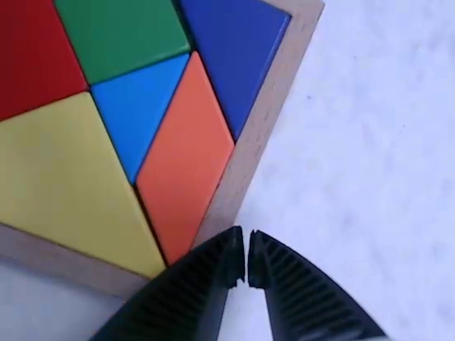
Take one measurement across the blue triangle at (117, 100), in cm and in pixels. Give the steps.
Real span ≈ 2.4 cm
Edge pixels: (91, 89), (161, 119)
Span in pixels = √((161 - 91)² + (119 - 89)²) = 76 px
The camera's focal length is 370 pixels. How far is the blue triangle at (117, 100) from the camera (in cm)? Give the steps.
Distance from the camera = focal length × real span / span in pixels = 370 × 2.4 / 76 = 11.7 cm
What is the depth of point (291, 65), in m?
0.128
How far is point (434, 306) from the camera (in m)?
0.136
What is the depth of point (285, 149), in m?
0.133
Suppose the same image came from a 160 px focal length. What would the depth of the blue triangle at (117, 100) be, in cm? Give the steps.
Distance from the camera = focal length × real span / span in pixels = 160 × 2.4 / 76 = 5.1 cm
